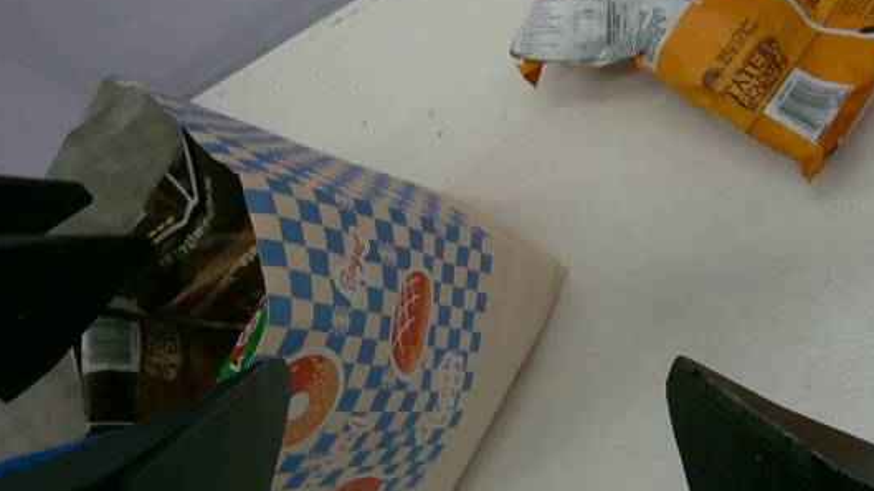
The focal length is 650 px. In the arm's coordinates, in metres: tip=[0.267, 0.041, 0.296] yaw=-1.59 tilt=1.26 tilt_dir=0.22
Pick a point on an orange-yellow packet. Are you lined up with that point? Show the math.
Orange-yellow packet: pixel (774, 5)
Going straight down, the gripper lands at: (784, 427)
Offset right in the picture ≈ 0.037 m
Offset up in the picture ≈ 0.235 m
Picture right, in the arm's axes = (cos(yaw), sin(yaw)) = (cos(-1.59), sin(-1.59)) = (-0.019, -1.000)
Picture up, in the arm's axes = (-sin(yaw), cos(yaw)) = (1.000, -0.019)
Move = offset right × picture right + offset up × picture up = 0.037 × (-0.019, -1.000) + 0.235 × (1.000, -0.019) = (0.234, -0.041) m
Target = tip + move = (0.267, 0.041) + (0.234, -0.041) = (0.501, 0.000) m
Length of the move = √(0.234² + (-0.041)²) = 0.238 m
Lined up (within 0.02 m)? 0.238 ≥ 0.02, so no
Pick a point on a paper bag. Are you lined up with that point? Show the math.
Paper bag: pixel (403, 308)
Going straight down, the gripper lands at: (784, 427)
Offset right in the picture ≈ -0.118 m
Offset up in the picture ≈ 0.050 m
Picture right, in the arm's axes = (cos(yaw), sin(yaw)) = (cos(-1.59), sin(-1.59)) = (-0.019, -1.000)
Picture up, in the arm's axes = (-sin(yaw), cos(yaw)) = (1.000, -0.019)
Move = offset right × picture right + offset up × picture up = -0.118 × (-0.019, -1.000) + 0.050 × (1.000, -0.019) = (0.052, 0.117) m
Target = tip + move = (0.267, 0.041) + (0.052, 0.117) = (0.319, 0.158) m
Length of the move = √(0.052² + 0.117²) = 0.128 m
Lined up (within 0.02 m)? 0.128 ≥ 0.02, so no
